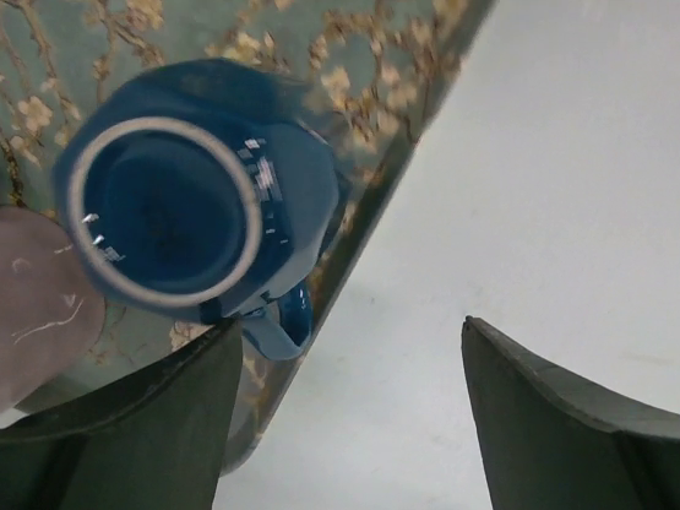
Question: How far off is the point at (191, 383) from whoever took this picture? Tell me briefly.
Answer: It's 11 cm away.

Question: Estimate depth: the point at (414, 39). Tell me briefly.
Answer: That's 21 cm.

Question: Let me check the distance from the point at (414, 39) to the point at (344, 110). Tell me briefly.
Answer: About 4 cm, straight-line.

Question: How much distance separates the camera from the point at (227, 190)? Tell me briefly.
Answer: I'd estimate 12 cm.

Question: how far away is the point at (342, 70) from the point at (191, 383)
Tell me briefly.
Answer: They're about 16 cm apart.

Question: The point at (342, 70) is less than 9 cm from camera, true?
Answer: No

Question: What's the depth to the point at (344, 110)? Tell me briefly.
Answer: 22 cm or so.

